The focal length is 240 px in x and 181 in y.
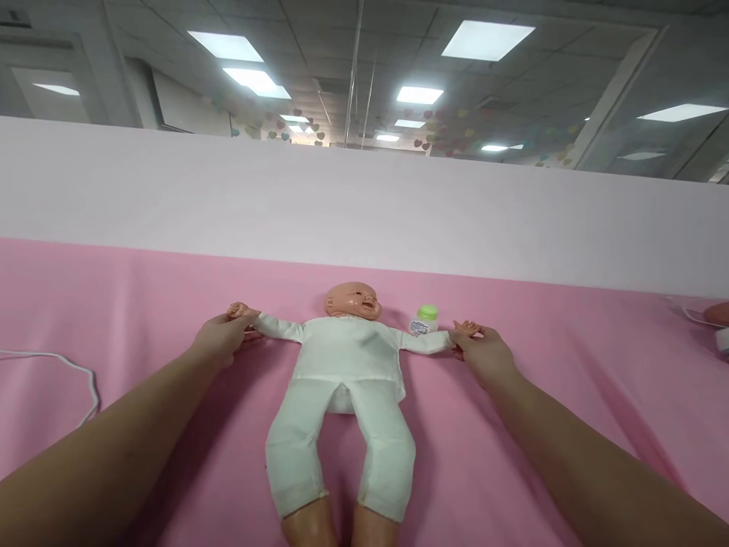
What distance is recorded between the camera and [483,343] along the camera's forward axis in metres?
0.414

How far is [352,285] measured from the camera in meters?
0.515

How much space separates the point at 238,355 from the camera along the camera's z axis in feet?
1.404

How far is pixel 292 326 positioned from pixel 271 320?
4.3 centimetres

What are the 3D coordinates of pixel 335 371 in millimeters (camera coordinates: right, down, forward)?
(-42, 188, 347)

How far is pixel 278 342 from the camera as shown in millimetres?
468

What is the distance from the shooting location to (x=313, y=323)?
459 millimetres

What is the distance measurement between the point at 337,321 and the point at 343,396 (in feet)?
0.541

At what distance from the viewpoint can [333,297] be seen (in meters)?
0.493

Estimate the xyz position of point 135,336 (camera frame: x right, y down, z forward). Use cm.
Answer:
(-43.9, 15.9, 43.8)

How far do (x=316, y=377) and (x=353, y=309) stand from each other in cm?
17.2

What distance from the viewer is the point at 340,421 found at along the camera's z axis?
33.2cm

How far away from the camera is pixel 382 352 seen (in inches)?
15.84

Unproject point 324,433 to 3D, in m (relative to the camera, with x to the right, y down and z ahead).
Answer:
(-0.053, 0.279, 0.316)

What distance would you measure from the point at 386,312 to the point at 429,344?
0.173 metres

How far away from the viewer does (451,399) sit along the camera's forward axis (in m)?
0.384

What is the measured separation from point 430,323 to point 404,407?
20.7cm

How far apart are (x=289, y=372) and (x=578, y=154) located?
283.1 centimetres
